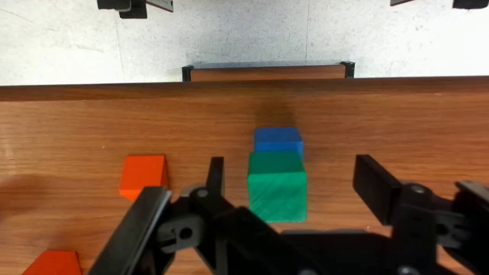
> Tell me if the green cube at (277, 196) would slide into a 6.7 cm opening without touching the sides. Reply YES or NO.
YES
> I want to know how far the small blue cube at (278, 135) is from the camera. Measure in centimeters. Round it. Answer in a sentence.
The small blue cube at (278, 135) lies at roughly 18 cm from the camera.
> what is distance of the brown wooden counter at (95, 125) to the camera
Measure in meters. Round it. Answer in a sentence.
In camera coordinates, the brown wooden counter at (95, 125) has a depth of 0.21 m.
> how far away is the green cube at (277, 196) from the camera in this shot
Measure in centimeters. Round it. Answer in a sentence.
The green cube at (277, 196) is at a depth of 15 cm.
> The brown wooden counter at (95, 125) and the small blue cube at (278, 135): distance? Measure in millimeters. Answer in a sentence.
The segment joining the brown wooden counter at (95, 125) and the small blue cube at (278, 135) has a length of 134 mm.
